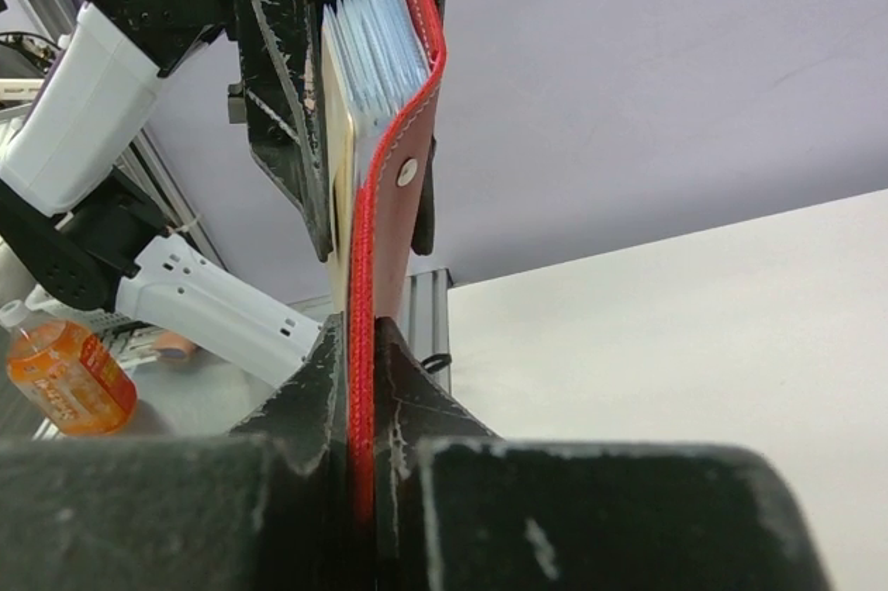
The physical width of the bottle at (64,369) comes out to 4 in.
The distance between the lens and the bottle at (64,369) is 28 in.
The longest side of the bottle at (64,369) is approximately 8 in.
